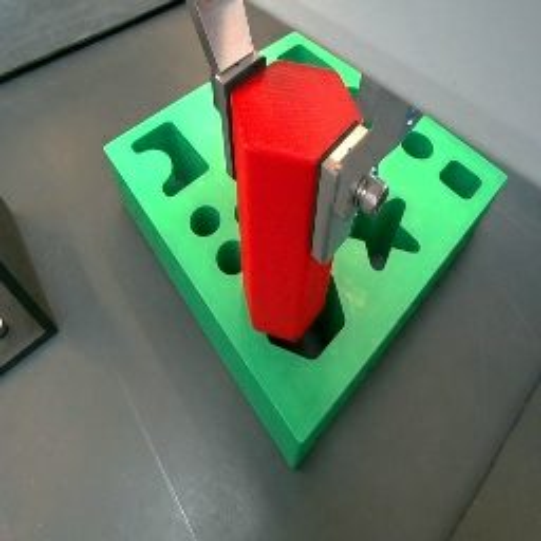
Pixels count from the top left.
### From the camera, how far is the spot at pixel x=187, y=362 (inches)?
approx. 9.3 inches

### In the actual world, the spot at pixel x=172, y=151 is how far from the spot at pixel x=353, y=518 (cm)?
approx. 25.7 centimetres

